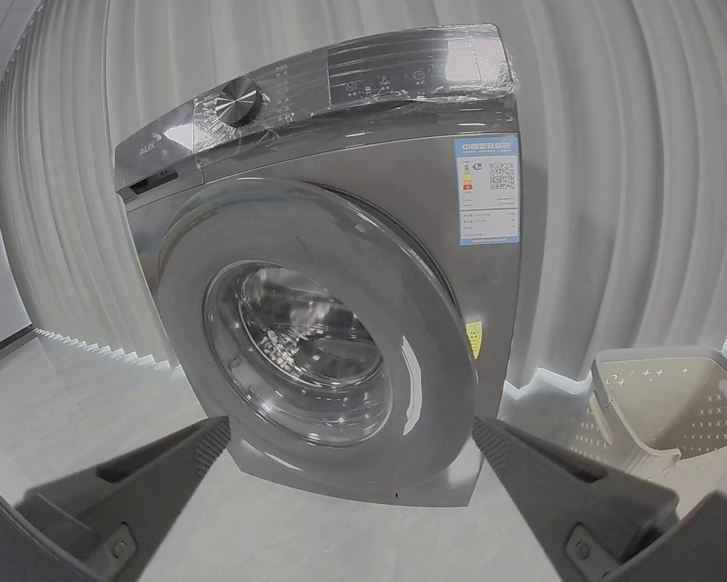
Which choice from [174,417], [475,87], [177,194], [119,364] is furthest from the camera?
[119,364]

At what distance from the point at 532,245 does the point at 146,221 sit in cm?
86.2

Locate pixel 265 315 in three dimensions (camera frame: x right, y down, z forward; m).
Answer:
(-0.167, 0.042, 0.434)

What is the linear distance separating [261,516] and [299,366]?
0.44m

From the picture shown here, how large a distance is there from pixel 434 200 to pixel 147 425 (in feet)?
3.98

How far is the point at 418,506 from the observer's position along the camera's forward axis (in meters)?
0.50

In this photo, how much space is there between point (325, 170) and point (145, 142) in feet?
1.00

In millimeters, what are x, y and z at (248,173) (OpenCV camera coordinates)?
(-136, -141, 282)

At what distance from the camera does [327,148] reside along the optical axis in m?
0.26

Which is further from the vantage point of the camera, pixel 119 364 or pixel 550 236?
pixel 119 364

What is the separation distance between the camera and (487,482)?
0.54m

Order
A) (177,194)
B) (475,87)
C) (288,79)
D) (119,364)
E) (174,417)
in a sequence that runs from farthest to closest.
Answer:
(119,364), (174,417), (177,194), (288,79), (475,87)

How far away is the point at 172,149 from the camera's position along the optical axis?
280 mm

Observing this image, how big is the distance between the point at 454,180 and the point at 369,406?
344 mm

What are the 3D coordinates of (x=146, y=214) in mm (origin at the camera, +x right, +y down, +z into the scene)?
(-349, -123, 336)

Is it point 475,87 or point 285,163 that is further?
point 285,163

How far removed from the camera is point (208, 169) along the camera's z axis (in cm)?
28.7

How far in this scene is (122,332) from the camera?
116.1cm

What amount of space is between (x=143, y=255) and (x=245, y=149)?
29.1 centimetres

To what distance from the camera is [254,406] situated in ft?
1.47

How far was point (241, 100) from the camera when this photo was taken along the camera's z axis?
0.783ft

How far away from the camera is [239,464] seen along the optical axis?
1.921ft

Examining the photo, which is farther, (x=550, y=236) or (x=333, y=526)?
(x=550, y=236)
